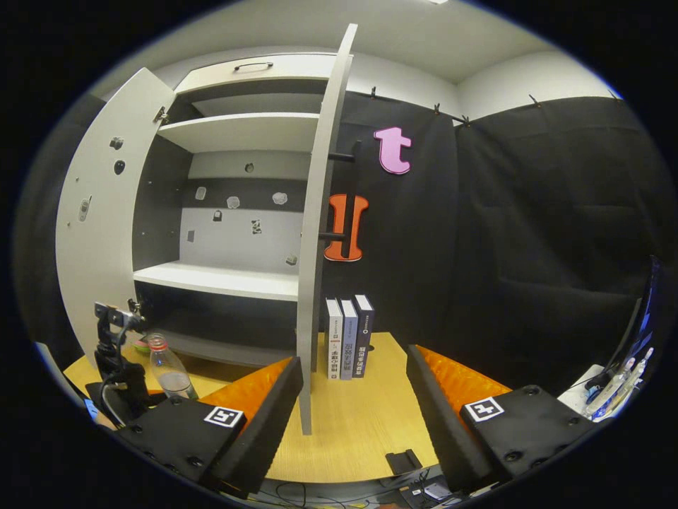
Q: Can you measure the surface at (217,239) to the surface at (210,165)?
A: That's roughly 0.335 metres.
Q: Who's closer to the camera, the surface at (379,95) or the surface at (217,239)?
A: The surface at (217,239).
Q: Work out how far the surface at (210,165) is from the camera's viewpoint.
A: The surface at (210,165) sits about 0.718 metres away.
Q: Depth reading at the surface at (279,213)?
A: I'd say 0.803 metres.
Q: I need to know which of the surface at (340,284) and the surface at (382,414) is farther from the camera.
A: The surface at (340,284) is the farther one.
